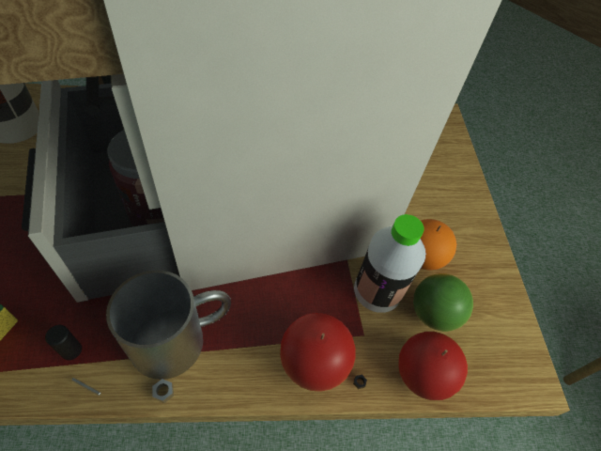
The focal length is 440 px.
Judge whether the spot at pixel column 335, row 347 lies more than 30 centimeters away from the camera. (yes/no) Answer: Yes.
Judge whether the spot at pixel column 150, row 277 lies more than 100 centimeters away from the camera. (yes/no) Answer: No.
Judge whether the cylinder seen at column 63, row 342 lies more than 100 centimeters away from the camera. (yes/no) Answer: No.
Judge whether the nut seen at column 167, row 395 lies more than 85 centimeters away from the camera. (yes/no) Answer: No.
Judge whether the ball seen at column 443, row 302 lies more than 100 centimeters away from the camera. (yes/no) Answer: No.
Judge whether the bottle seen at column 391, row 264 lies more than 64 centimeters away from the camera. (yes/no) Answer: No.
